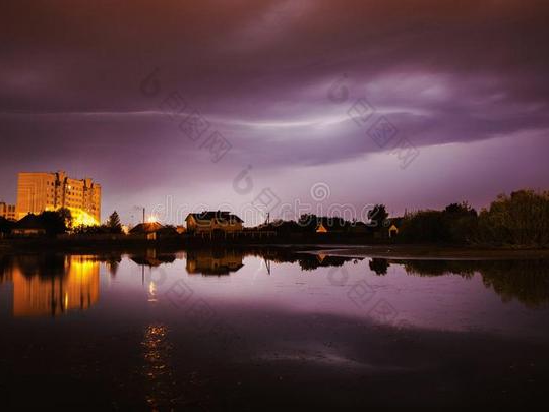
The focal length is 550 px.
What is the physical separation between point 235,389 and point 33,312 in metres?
10.5

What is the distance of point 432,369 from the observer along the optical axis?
9846 millimetres

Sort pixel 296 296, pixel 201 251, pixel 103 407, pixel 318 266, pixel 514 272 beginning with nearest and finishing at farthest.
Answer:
pixel 103 407 < pixel 296 296 < pixel 514 272 < pixel 318 266 < pixel 201 251

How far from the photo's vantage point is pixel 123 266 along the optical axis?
3921 cm

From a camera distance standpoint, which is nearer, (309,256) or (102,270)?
(102,270)

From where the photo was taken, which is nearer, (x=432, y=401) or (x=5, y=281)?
(x=432, y=401)

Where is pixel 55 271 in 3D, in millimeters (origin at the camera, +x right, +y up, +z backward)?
(-13135, -3907, -32774)

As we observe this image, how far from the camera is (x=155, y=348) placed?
11.6 metres

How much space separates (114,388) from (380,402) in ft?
13.7

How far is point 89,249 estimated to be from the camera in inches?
2701

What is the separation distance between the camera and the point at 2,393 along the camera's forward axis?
8.48 meters

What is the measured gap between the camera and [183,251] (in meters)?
66.0

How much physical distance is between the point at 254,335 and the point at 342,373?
3869 mm

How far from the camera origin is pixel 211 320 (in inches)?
598

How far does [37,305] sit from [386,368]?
42.4 feet

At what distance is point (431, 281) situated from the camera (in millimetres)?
25907

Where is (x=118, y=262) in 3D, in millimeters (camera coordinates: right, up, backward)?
(-12257, -4480, -42929)

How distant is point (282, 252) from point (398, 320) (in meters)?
46.9

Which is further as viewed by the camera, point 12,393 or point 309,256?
point 309,256

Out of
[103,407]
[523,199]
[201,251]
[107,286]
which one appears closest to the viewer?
[103,407]

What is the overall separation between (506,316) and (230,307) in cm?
837

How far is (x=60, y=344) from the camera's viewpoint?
1207 centimetres

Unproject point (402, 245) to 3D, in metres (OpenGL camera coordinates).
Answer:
(16.70, -5.20, -71.47)
